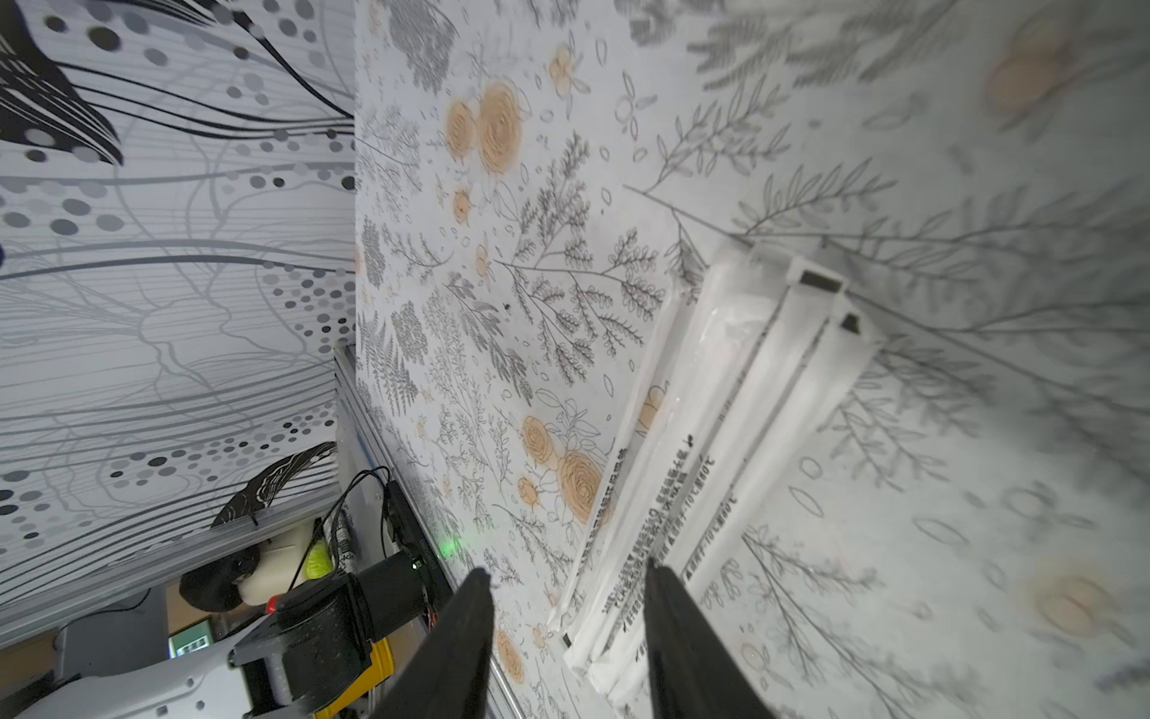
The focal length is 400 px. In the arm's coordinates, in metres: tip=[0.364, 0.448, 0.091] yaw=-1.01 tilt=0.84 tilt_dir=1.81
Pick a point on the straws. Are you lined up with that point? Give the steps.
Straws: pixel (716, 405)
Where the gripper would land, going straight down: (724, 477)
Error right in the picture ≈ -0.005 m
Error up in the picture ≈ 0.024 m
Picture right, in the arm's axes = (cos(yaw), sin(yaw)) = (cos(-1.01), sin(-1.01)) = (0.532, -0.847)
Picture up, in the arm's axes = (-sin(yaw), cos(yaw)) = (0.847, 0.532)
Move = error right × picture right + error up × picture up = -0.005 × (0.532, -0.847) + 0.024 × (0.847, 0.532) = (0.018, 0.017) m
Goal = tip + move = (0.364, 0.448) + (0.018, 0.017) = (0.382, 0.465) m
Distance to move = √(0.018² + 0.017²) = 0.025 m
Lined up (within 0.02 m)? 0.025 ≥ 0.02, so no
